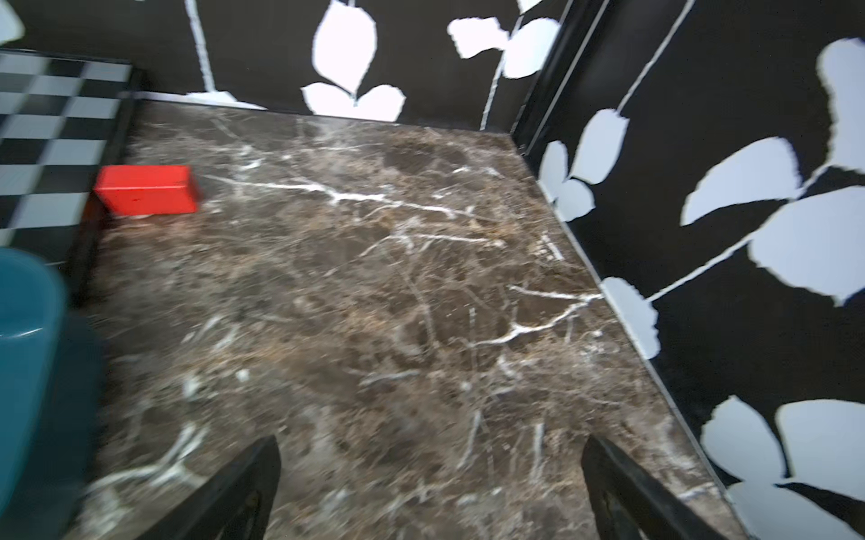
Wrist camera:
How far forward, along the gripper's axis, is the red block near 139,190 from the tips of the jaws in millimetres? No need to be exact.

190 millimeters

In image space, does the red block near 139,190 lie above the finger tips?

Yes

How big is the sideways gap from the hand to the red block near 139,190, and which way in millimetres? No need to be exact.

Left by 240 millimeters

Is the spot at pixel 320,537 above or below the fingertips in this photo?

Below

